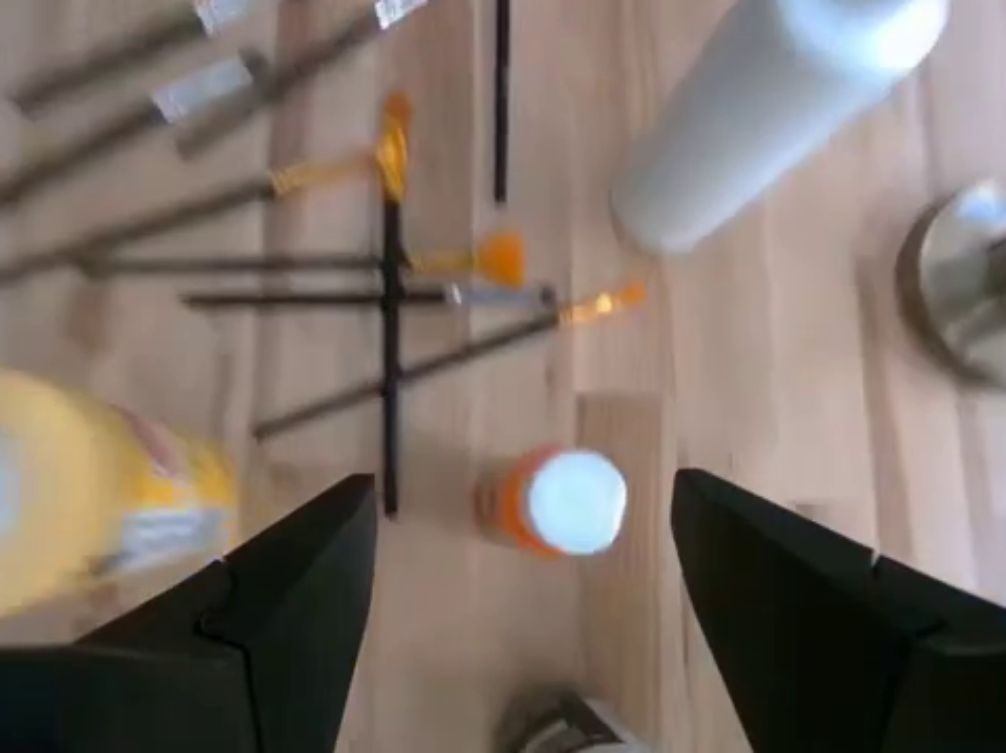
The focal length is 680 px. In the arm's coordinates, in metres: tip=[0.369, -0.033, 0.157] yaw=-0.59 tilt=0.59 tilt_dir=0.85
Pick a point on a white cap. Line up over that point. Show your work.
White cap: at (577, 486)
Spot straight below the gripper: (463, 521)
Error right in the image: about 0.022 m
Error up in the image: about 0.006 m
Image right, in the arm's axes = (cos(yaw), sin(yaw)) = (cos(-0.59), sin(-0.59)) = (0.831, -0.556)
Image up, in the arm's axes = (-sin(yaw), cos(yaw)) = (0.556, 0.831)
Move = error right * image right + error up * image up = 0.022 * (0.831, -0.556) + 0.006 * (0.556, 0.831) = (0.022, -0.007) m
New position = tip + move = (0.369, -0.033) + (0.022, -0.007) = (0.391, -0.040) m
Distance to move = sqrt(0.022^2 + (-0.007)^2) = 0.023 m
Lined up before moving (within 0.02 m)? 0.023 >= 0.02, so no
